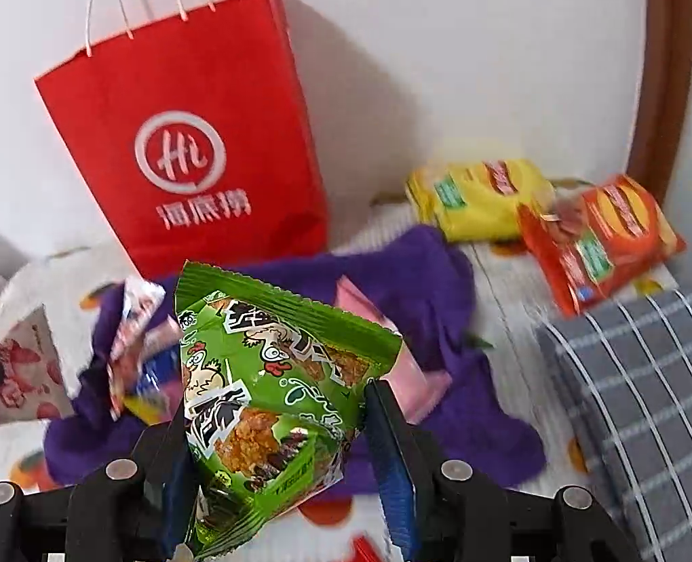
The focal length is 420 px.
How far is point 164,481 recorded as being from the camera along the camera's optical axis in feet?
0.23

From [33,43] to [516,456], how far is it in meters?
0.62

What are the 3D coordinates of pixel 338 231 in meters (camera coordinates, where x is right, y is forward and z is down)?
(-0.009, 0.485, -0.057)

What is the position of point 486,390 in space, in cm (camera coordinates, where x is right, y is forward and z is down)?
(10.1, 28.1, 7.7)

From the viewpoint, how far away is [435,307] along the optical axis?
35.4cm

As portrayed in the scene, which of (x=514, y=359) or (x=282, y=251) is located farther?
(x=282, y=251)

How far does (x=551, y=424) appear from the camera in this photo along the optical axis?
0.28m

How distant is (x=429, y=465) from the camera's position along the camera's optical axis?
0.260 ft

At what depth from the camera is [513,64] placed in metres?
0.42

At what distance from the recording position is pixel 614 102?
449 millimetres

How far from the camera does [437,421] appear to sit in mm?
293

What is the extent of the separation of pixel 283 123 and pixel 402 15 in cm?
19.0

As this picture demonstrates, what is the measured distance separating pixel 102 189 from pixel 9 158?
238 millimetres

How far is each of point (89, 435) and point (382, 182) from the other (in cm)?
43.5

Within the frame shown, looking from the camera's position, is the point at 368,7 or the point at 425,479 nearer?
the point at 425,479

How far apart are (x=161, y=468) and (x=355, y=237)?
41.3 centimetres

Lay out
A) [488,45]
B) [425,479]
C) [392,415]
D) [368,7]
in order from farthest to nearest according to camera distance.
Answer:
[488,45]
[368,7]
[392,415]
[425,479]

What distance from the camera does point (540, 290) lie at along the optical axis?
15.01 inches

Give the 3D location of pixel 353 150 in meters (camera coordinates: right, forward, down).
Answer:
(0.012, 0.488, -0.157)

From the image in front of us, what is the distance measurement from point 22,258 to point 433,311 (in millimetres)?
641

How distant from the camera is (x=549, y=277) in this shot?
0.36 meters

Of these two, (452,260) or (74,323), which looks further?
(74,323)

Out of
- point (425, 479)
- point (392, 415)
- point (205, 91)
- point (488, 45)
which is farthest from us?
point (488, 45)
